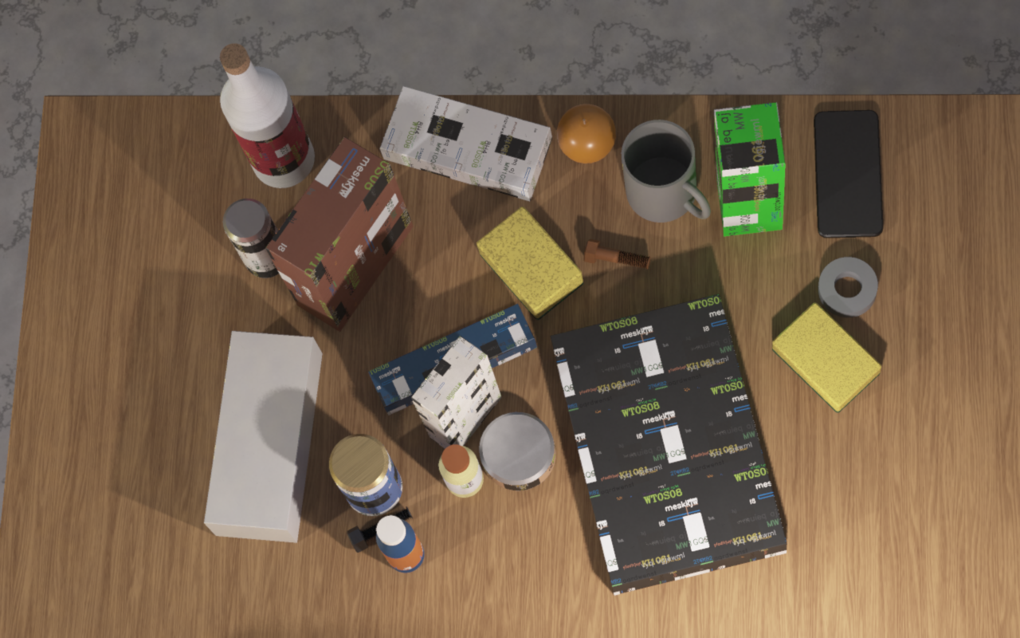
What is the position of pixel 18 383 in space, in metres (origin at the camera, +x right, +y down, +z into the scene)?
(-0.576, 0.076, 2.874)

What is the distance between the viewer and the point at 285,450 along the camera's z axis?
108.26 inches

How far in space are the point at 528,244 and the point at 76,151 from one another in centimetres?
57.3

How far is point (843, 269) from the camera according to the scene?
9.201 feet

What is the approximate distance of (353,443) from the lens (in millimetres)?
2687

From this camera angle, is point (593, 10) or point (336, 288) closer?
point (336, 288)

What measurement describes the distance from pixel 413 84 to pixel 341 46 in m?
0.137

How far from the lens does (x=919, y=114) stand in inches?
113.14

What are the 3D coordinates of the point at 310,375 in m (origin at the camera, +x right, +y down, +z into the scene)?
(-0.227, 0.064, 2.789)

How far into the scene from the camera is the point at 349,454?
2.684 m

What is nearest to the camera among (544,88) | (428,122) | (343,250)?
(343,250)

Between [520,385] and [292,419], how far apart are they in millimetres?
266

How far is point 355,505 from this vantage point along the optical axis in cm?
274.5

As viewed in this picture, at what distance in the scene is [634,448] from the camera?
273.1 centimetres

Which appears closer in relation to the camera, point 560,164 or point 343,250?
point 343,250

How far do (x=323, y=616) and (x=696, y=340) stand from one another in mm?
521

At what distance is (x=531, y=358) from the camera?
2826 millimetres

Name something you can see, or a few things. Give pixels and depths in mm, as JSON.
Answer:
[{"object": "bolt", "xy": [613, 255], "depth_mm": 2834}]
